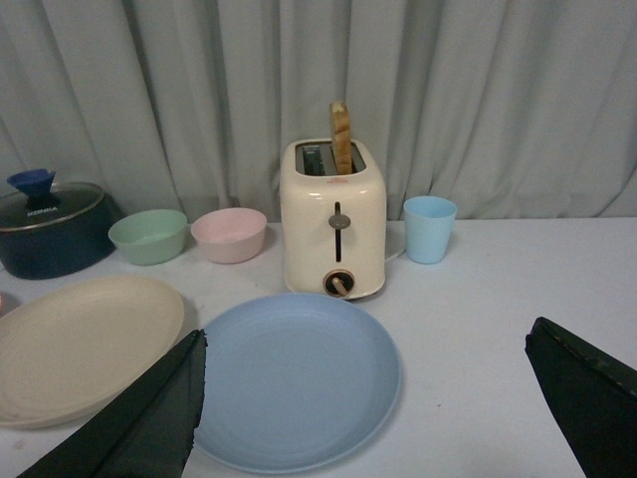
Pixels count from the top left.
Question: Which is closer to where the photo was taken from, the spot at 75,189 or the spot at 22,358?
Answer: The spot at 22,358

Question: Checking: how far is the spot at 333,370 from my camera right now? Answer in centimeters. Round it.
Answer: 42 cm

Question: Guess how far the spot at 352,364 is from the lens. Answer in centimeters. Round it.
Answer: 43 cm

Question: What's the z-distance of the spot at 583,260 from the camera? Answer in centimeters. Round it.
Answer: 61 cm

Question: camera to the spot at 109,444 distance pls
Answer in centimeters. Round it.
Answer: 7 cm

